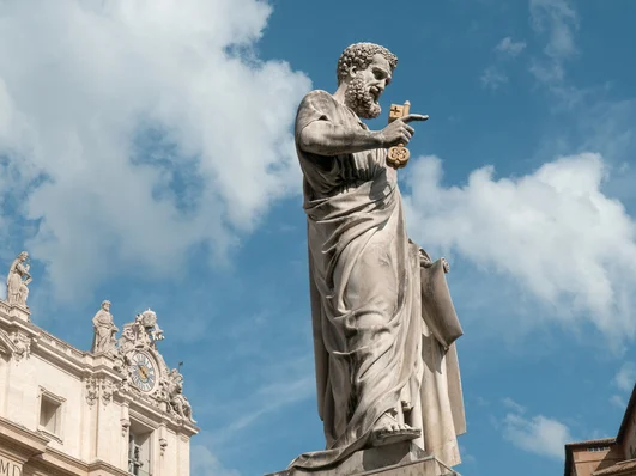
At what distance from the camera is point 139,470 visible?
145 feet

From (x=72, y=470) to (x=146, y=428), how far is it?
238 inches

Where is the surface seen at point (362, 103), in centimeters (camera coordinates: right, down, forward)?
(28, -87, 674)

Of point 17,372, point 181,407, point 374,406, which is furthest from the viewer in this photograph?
point 181,407

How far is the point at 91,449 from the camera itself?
41.2 meters

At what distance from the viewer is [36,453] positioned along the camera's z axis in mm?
37656

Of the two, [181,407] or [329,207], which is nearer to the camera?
[329,207]

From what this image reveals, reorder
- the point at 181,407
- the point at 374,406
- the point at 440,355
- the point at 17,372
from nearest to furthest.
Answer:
the point at 374,406, the point at 440,355, the point at 17,372, the point at 181,407

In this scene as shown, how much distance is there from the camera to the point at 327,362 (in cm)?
598

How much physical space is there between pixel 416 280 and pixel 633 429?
199 ft

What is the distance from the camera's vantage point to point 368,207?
20.0 ft

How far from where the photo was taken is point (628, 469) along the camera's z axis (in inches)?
1907

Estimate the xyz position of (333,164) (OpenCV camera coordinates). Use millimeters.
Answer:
(93, -439, 6243)

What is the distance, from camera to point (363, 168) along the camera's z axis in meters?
6.28

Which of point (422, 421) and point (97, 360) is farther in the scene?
point (97, 360)

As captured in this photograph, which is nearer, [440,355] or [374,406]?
[374,406]

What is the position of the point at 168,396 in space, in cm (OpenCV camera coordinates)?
(-679, 720, 4749)

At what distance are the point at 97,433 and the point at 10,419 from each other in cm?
489

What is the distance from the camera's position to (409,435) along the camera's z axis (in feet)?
16.7

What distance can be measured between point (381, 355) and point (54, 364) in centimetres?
3791

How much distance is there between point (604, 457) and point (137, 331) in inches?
1299

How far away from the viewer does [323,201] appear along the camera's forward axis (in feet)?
20.3

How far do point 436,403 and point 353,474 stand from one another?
1125 millimetres
